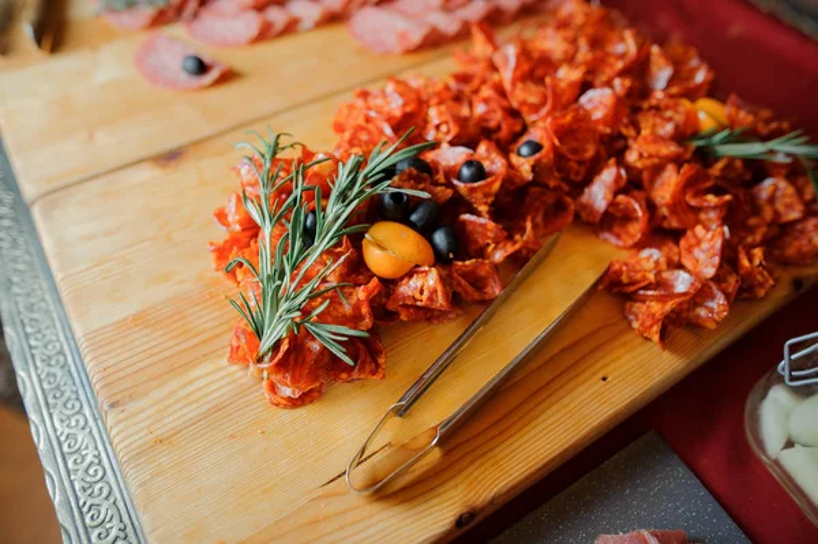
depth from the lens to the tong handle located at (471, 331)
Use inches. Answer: 19.0
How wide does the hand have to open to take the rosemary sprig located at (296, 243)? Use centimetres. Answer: 5.6
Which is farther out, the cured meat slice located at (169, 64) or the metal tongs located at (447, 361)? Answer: cured meat slice
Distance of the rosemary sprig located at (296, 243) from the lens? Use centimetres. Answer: 44.0
